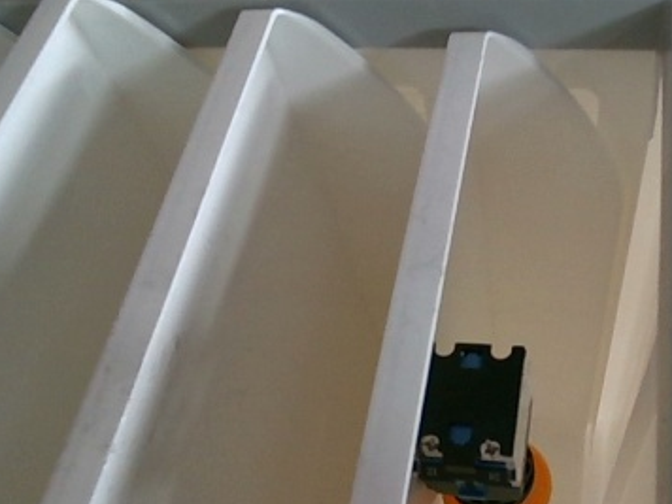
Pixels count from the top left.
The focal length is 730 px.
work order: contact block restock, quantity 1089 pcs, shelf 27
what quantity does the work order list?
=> the work order lists a quantity of 1089 pcs.
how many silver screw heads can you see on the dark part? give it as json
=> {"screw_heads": 2}
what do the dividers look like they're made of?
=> plastic, by the look of it
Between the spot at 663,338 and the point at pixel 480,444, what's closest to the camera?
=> the spot at 663,338
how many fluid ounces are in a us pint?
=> 16 us fluid ounces
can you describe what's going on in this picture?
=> it's a close view of a pale bin or rack split into slanted compartments by light grey dividers. a small black part with silver screws sits in the rightmost compartment near the bottom, with something round and orange partly showing behind it. the other compartments in view look empty.
